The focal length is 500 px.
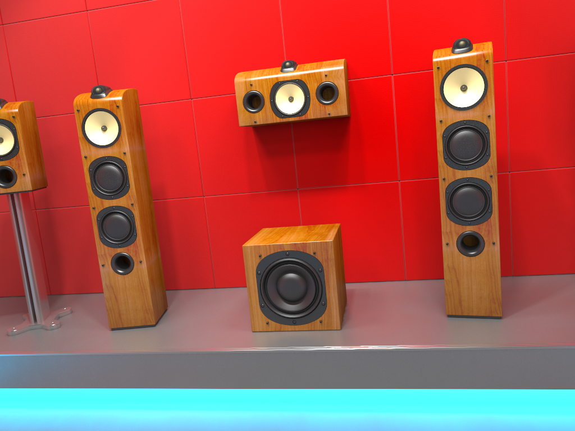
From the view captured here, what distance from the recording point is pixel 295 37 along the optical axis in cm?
238

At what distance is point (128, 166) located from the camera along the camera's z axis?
2076 millimetres

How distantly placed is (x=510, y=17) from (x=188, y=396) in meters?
2.14

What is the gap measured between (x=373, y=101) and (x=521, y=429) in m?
1.49

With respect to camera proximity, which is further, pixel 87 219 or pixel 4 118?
pixel 87 219

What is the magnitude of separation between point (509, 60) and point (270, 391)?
1778mm

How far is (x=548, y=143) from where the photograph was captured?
225cm

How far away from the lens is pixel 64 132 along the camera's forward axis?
2.69 meters

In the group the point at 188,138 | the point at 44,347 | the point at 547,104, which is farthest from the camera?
the point at 188,138

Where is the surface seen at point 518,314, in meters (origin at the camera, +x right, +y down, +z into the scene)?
(0.89, 0.38, 1.92)

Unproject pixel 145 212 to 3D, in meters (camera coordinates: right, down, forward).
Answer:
(-0.63, -0.01, 2.19)

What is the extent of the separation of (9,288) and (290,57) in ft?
6.86

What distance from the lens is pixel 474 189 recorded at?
1837 millimetres

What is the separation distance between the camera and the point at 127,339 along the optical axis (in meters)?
2.07

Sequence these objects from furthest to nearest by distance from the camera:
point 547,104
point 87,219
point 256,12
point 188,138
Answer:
1. point 87,219
2. point 188,138
3. point 256,12
4. point 547,104

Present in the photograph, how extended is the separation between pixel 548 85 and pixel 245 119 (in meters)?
1.36

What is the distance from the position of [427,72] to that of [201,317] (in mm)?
1526

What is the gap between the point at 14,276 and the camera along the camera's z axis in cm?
290

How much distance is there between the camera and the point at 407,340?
1789mm

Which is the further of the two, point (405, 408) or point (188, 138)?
point (188, 138)

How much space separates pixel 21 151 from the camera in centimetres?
217

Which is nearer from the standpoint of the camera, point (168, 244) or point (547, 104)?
point (547, 104)

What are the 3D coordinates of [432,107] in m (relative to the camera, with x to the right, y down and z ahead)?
(0.68, -0.50, 2.32)
